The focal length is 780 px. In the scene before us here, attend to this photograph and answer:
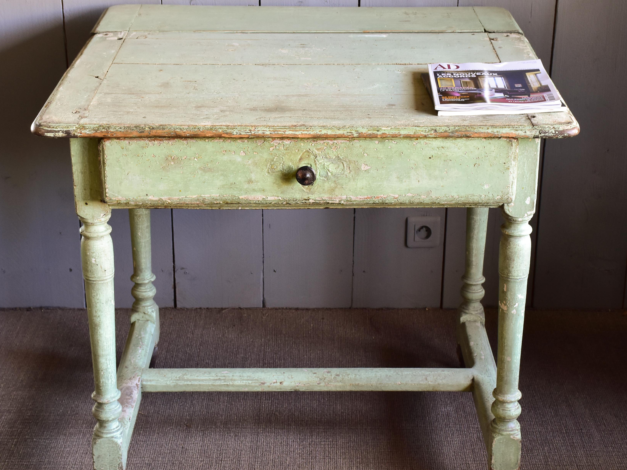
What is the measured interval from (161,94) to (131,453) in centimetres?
81

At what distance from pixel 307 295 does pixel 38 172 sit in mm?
806

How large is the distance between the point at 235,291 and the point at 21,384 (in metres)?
0.62

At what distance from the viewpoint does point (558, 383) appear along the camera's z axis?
75.3 inches

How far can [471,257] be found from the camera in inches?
74.4

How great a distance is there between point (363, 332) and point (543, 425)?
0.56m

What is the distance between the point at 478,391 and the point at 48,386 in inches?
40.6

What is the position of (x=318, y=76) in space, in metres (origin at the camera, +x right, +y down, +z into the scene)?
(0.01, -0.29, 1.44)

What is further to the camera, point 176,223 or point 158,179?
point 176,223

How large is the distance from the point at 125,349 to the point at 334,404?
506mm

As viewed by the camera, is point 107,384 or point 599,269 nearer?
point 107,384

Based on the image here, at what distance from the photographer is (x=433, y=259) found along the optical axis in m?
2.19

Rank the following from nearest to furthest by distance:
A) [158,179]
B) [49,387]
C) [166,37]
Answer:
[158,179] → [166,37] → [49,387]

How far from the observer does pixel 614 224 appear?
2143 mm

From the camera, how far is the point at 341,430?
177 centimetres

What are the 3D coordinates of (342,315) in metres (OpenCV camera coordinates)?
(0.08, 0.23, 2.21)

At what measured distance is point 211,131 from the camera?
1.24 metres

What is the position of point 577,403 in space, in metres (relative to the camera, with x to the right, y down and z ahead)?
(0.63, 0.40, 1.84)

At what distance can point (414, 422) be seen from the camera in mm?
1796

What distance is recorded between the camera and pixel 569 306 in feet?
7.35

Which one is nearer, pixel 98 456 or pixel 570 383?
pixel 98 456

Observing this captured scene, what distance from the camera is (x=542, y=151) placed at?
2.06 metres

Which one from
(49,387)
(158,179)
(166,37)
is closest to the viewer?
(158,179)
